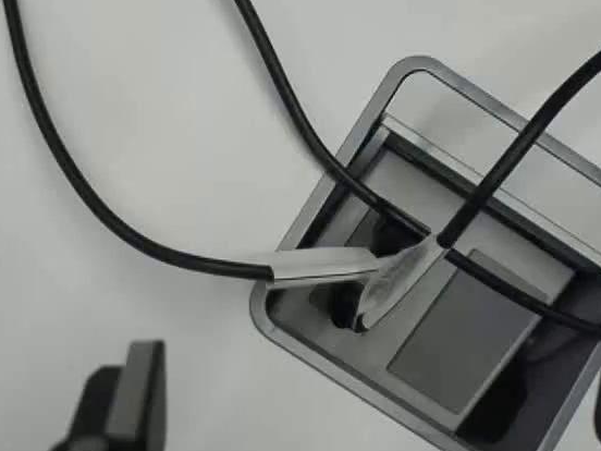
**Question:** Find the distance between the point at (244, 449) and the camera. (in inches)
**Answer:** 14.3 in

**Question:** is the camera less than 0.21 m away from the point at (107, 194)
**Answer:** no

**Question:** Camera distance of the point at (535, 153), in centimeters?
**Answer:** 39.5 cm

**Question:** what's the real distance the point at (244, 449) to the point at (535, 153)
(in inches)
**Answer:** 7.7 in

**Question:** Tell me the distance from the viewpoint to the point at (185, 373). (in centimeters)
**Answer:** 36.2 cm

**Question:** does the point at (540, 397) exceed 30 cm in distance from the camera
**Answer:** yes

